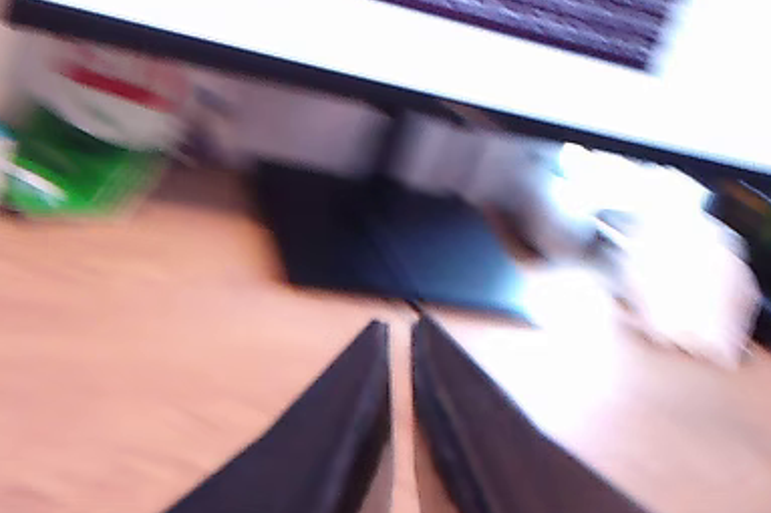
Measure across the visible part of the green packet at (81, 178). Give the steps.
Actual size ≈ 6.8 cm
Edge pixels: (14, 154), (133, 198)
Size in pixels = √((133 − 14)² + (198 − 154)²) = 127 px
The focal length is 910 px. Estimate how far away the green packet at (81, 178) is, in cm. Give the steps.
Distance from the camera = focal length × actual size ÷ size in pixels = 910 × 6.8 ÷ 127 = 48.7 cm
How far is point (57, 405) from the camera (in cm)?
35.3
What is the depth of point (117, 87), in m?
0.547
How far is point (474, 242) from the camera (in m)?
0.619
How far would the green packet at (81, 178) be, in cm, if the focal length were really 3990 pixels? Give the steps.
Distance from the camera = focal length × actual size ÷ size in pixels = 3990 × 6.8 ÷ 127 = 213.6 cm
